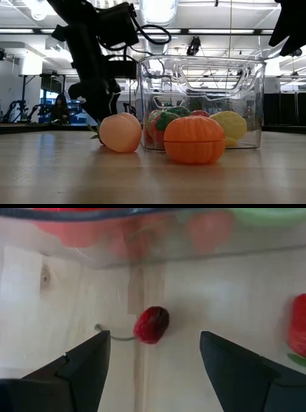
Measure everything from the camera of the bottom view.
the small cherry at [151, 324] depth value - 11 cm
